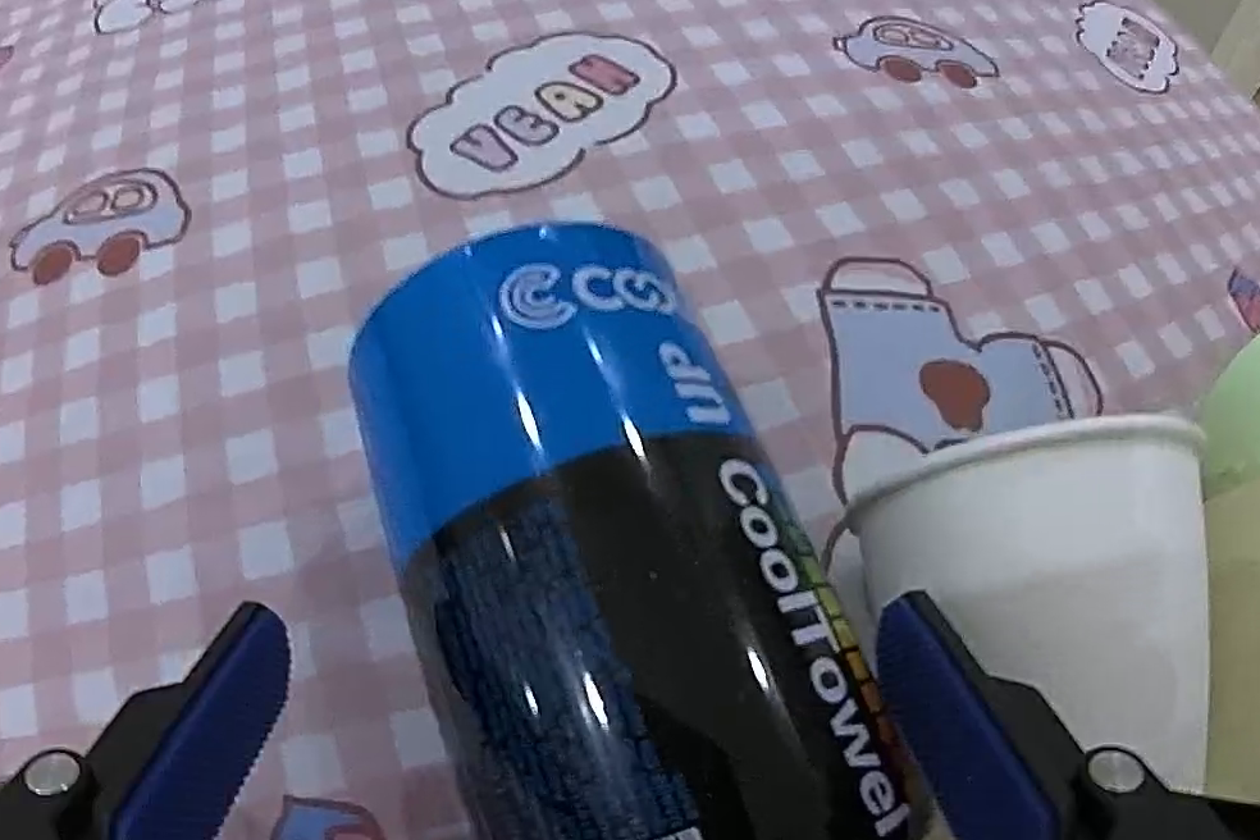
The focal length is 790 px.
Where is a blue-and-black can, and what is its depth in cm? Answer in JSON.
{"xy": [638, 597], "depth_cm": 9.4}
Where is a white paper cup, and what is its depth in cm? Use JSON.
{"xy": [1054, 573], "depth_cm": 9.7}
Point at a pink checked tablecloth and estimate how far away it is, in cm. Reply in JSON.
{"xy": [315, 73], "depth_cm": 24.8}
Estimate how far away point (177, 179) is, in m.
0.22
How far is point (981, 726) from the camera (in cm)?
7.8
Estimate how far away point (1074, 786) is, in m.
0.07
